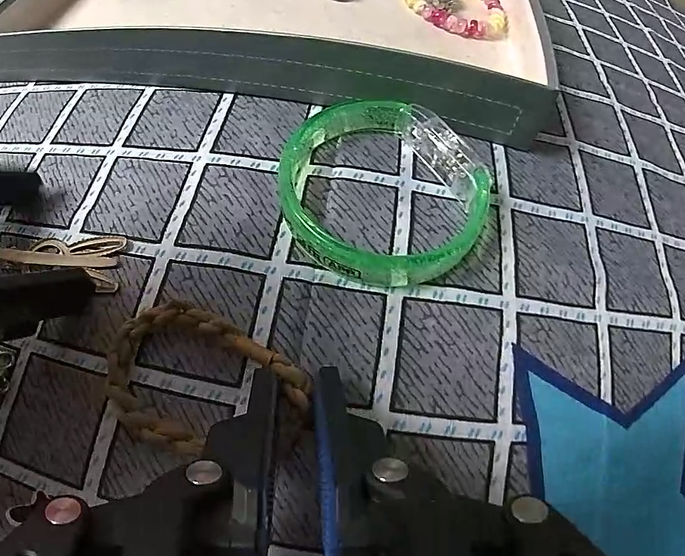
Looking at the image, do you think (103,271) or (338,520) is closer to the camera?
(338,520)

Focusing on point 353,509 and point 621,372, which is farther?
point 621,372

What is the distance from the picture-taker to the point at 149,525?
59mm

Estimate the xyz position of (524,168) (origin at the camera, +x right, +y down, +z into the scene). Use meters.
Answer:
(0.076, -0.044, 0.176)

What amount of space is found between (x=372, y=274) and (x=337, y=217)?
0.028 metres

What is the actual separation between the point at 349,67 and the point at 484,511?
0.496 feet

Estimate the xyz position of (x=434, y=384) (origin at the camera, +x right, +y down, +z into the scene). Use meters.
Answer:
(0.028, 0.032, 0.133)

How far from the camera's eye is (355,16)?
0.213 metres

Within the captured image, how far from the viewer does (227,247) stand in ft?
0.485

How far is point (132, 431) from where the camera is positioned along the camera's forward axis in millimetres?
118

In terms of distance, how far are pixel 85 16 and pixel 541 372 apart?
297mm

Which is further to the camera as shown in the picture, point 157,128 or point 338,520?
point 157,128

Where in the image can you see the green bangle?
(381,197)

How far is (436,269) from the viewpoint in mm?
144

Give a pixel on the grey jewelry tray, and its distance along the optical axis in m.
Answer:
(259, 69), 0.168 m

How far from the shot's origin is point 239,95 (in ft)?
0.603

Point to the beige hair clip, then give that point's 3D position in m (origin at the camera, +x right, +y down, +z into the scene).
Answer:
(62, 255), at (-0.100, -0.008, 0.142)

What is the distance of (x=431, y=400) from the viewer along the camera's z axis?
13.1 centimetres

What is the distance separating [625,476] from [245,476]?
0.412ft

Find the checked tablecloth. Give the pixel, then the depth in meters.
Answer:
(638,237), 0.166 meters

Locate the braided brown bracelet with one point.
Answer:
(185, 378)

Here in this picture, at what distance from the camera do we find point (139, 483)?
112 mm
